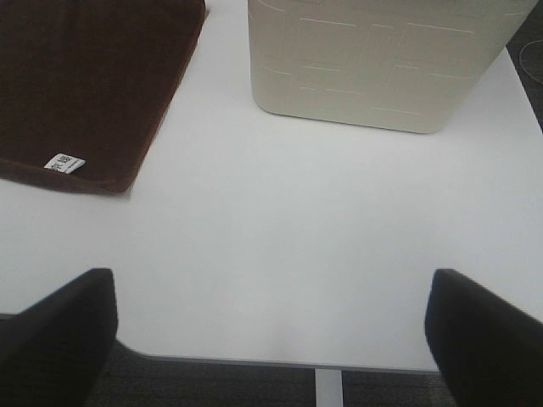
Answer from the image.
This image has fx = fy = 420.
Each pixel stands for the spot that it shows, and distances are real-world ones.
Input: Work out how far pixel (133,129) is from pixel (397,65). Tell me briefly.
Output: About 10.6 in, straight-line.
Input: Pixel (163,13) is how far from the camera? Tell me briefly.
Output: Around 21.8 in.
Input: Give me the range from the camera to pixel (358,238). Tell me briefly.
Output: Approximately 15.2 in.
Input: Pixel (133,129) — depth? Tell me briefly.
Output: Close to 17.6 in.
